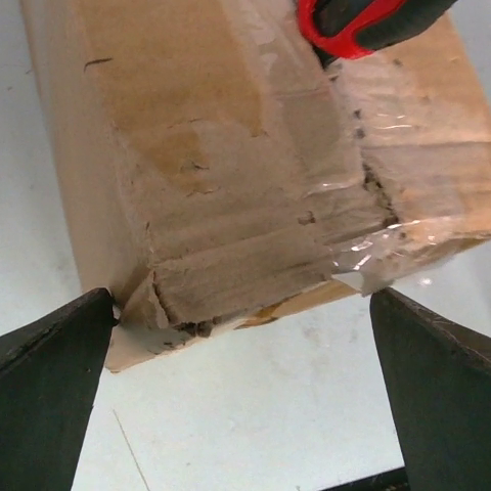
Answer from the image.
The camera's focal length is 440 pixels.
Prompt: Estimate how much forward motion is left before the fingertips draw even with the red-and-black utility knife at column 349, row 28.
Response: roughly 3.6 cm

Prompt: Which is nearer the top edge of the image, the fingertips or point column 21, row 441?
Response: the fingertips

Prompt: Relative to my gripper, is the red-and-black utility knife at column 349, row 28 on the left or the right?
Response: right

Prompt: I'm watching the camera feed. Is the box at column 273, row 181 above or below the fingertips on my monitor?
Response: above

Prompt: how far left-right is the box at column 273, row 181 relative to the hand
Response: right 0.8 cm

